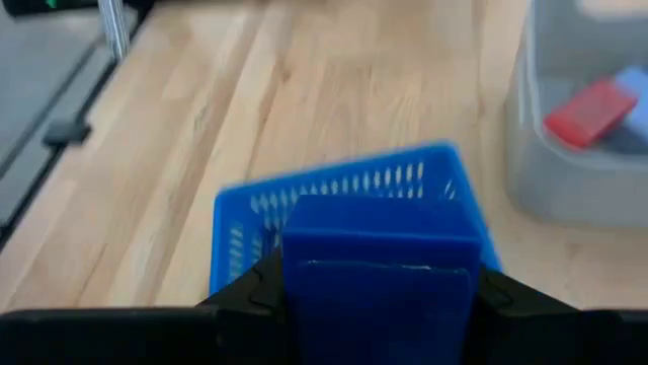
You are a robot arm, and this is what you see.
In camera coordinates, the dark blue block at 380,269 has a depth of 6.0 centimeters.
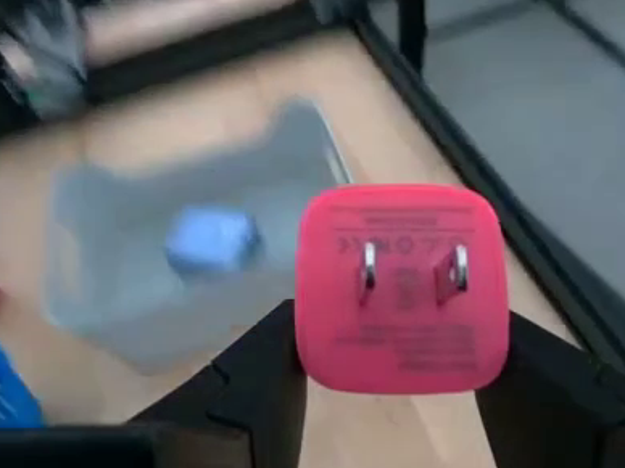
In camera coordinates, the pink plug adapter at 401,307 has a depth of 8.3 centimeters.
